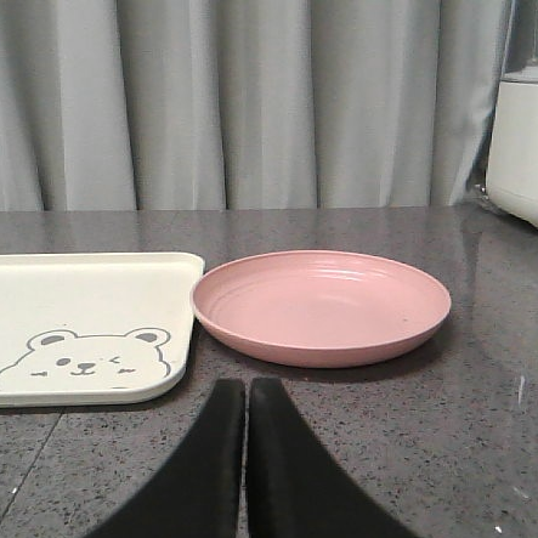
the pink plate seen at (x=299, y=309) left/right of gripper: Right.
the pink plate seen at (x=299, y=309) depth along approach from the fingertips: 13.5 inches.
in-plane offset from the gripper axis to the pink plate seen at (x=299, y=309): 1.8 inches to the right, 5.2 inches down.
